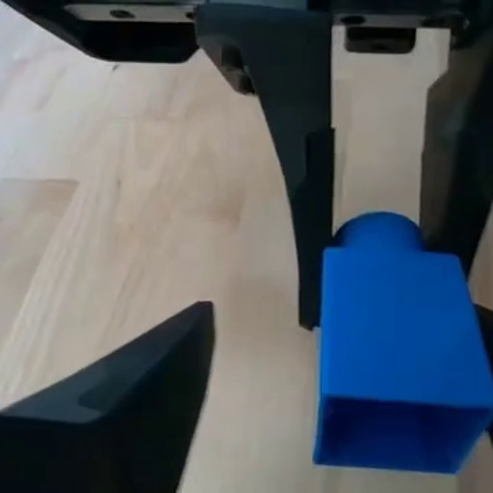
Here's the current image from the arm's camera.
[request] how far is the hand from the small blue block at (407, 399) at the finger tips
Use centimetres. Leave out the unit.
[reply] 3.7
